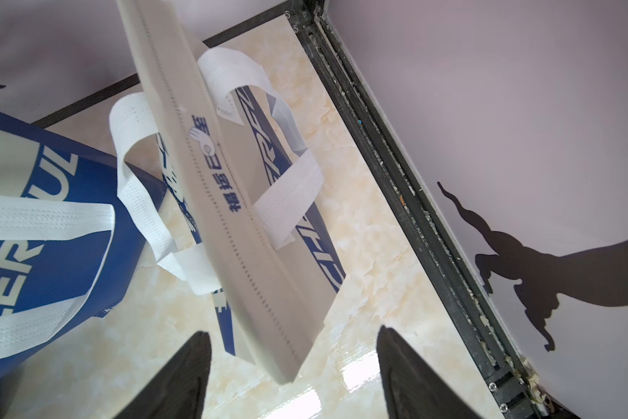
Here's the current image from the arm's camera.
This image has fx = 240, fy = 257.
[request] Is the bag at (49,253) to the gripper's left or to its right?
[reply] left
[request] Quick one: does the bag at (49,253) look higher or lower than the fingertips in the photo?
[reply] higher
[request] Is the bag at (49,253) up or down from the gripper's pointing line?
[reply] down
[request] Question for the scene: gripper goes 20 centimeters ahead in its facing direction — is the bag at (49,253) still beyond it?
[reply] no
